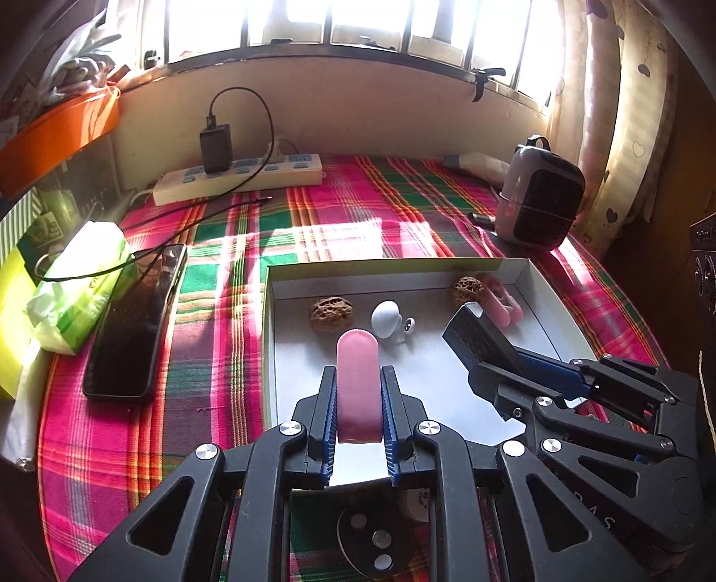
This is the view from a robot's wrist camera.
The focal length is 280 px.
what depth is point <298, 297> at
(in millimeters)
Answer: Approximately 210 mm.
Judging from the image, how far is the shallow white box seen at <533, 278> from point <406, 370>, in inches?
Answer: About 6.3 in apart.
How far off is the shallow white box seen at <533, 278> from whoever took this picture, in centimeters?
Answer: That's 22.7 cm.
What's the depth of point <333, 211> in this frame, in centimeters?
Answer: Approximately 30.6 cm.
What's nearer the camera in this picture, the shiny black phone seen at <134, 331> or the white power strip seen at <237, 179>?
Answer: That's the shiny black phone.
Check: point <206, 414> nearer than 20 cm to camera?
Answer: yes
